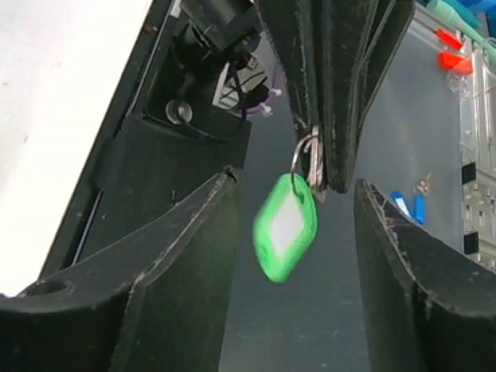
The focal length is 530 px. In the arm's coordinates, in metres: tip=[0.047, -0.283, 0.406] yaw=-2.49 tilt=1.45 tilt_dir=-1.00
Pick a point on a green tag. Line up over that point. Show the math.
Green tag: pixel (285, 220)
Going straight down, the gripper lands at: (33, 347)
Offset right in the image ≈ 0.005 m
Offset up in the image ≈ -0.005 m (as if seen from straight overhead; perspective puts the point's pixel above the landing spot)
Image right, in the arm's axes = (cos(yaw), sin(yaw)) = (cos(-2.49), sin(-2.49)) = (-0.795, -0.606)
Image up, in the arm's axes = (-sin(yaw), cos(yaw)) = (0.606, -0.795)
Move = offset right × image right + offset up × image up = 0.005 × (-0.795, -0.606) + (-0.005) × (0.606, -0.795) = (-0.007, 0.001) m
New position = tip + move = (0.047, -0.283) + (-0.007, 0.001) = (0.040, -0.282) m
Distance to move = √((-0.007)² + 0.001²) = 0.007 m
Already lined up (within 0.02 m)? 0.007 < 0.02, so yes
